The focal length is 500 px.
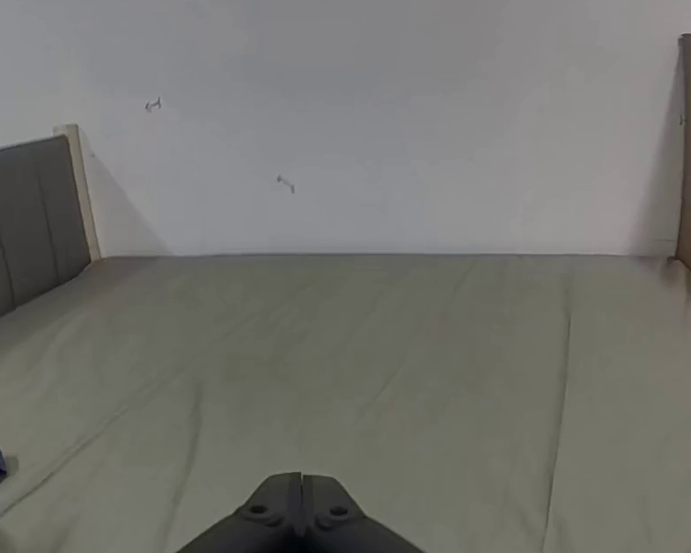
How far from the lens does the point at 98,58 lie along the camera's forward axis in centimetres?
112.9

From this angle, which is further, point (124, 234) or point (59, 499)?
point (124, 234)

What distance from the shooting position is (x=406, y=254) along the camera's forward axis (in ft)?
3.698

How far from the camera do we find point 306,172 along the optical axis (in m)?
1.144

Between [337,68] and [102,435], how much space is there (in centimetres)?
87.7

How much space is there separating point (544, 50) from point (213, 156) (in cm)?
80.5

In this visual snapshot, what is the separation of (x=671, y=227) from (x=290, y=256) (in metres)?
0.909

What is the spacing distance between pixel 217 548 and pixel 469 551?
0.355 m

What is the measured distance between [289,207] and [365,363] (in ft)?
1.979

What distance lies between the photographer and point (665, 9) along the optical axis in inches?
33.68

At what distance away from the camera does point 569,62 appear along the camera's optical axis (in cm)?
94.8

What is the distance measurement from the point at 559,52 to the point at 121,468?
1.085 m

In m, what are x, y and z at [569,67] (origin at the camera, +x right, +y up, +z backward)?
(0.489, 0.442, -0.952)

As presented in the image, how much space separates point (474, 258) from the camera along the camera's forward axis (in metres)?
1.068

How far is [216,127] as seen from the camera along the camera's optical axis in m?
1.144

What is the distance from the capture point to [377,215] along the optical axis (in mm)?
1145

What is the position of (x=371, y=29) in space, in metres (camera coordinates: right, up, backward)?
(0.066, 0.535, -1.005)

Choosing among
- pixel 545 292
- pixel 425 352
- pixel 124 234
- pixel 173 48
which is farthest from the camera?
pixel 124 234

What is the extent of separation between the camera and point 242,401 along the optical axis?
0.594 metres

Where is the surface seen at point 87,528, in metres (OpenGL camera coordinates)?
(-0.234, -0.237, -0.385)

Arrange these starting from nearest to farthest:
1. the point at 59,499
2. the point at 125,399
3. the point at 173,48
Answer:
the point at 59,499
the point at 125,399
the point at 173,48

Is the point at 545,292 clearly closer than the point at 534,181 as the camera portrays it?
Yes

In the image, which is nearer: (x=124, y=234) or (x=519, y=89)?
(x=519, y=89)
